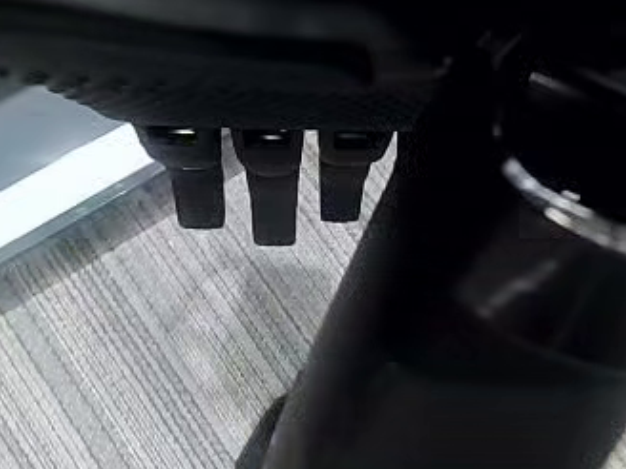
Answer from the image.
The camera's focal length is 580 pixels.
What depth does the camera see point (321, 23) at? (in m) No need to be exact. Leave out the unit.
0.06

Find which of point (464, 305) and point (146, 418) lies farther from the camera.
point (146, 418)

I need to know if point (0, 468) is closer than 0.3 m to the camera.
No

